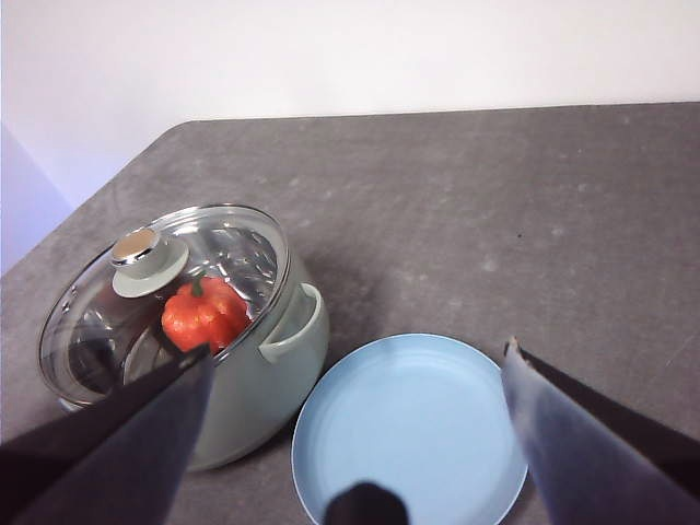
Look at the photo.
- What's the distance from my viewpoint to the spot at (325, 98), in millimetres? A rough figure will do. Write numbers in words.
- eight hundred eighty-nine millimetres
- What's the distance from my viewpoint to the spot at (222, 405), in millimetres? A rough figure will do. Write numbers in words.
- three hundred ninety millimetres
- What's the distance from my viewpoint to the blue plate at (408, 432), in millimetres? A rough figure will do. Write numbers in words.
- four hundred thirty-two millimetres
- What's the distance from my viewpoint to the spot at (312, 105), in millimetres? A rough figure will do. Write numbers in words.
- nine hundred thirteen millimetres
- What's the distance from my viewpoint to the pumpkin at (205, 313), in millimetres? A rough figure will do. Write numbers in words.
- four hundred seventy millimetres
- What's the distance from my viewpoint to the spot at (298, 506), in millimetres? A rough figure will do. Write numbers in words.
- four hundred seventeen millimetres
- camera to the spot at (455, 104) distance pls
I need it in millimetres. A rough figure will do. Write numbers in words.
- seven hundred ninety-eight millimetres
- In the actual world, the pumpkin at (205, 313) is how far from the blue plate at (408, 432), in millimetres? A rough figure will do. Write numbers in words.
- two hundred eighteen millimetres
